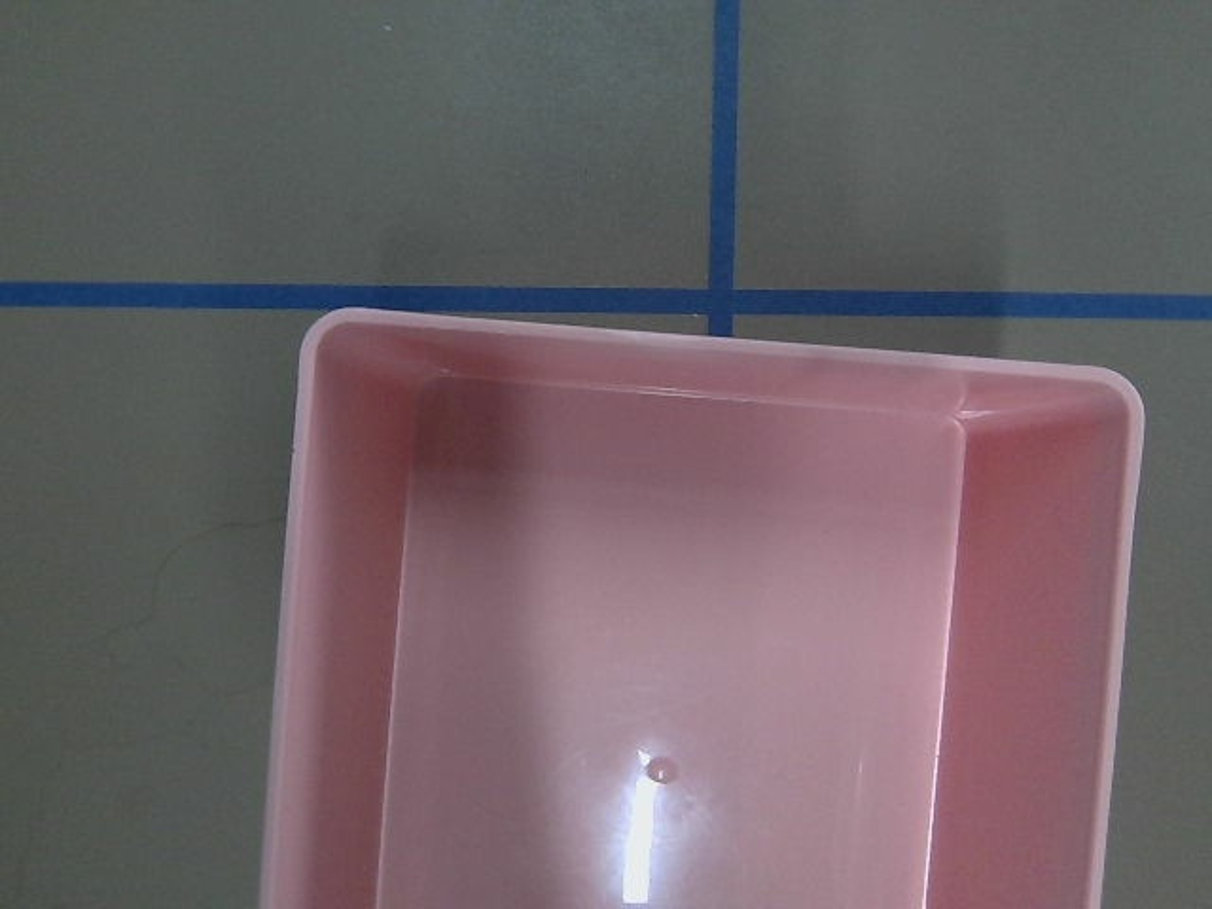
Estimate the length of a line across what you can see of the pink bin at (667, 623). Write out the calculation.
Physical span ≈ 24.3 cm
Edge pixels: (283, 607), (1118, 672)
Span in pixels = √((1118 - 283)² + (672 - 607)²) = 838 px
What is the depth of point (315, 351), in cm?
25.4
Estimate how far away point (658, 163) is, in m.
0.354
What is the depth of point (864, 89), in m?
0.352
